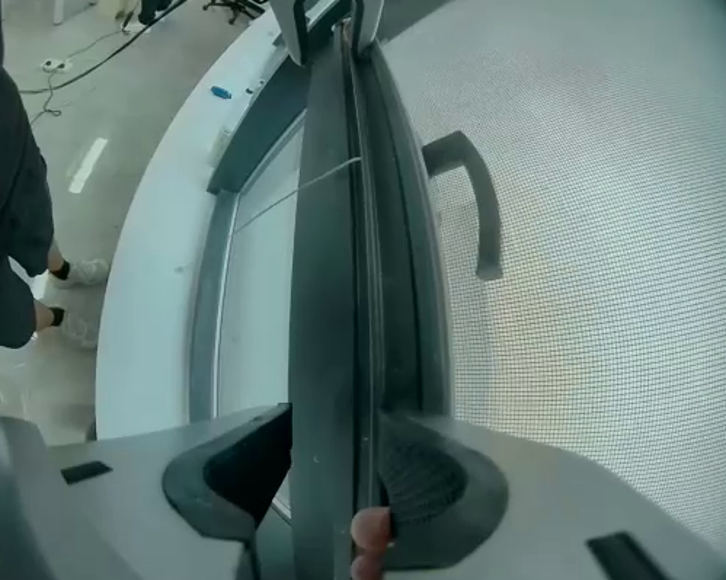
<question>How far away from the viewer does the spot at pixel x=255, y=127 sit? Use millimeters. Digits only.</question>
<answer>478</answer>
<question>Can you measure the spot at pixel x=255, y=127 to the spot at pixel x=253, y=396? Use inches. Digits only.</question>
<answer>27.8</answer>
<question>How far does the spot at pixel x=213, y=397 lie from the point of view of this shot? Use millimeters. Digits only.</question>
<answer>542</answer>
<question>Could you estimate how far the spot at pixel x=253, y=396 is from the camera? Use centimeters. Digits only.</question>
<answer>45.3</answer>
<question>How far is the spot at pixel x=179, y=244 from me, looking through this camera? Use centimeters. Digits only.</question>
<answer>57.8</answer>
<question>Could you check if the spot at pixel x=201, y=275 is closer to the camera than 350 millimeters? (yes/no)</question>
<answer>No.</answer>
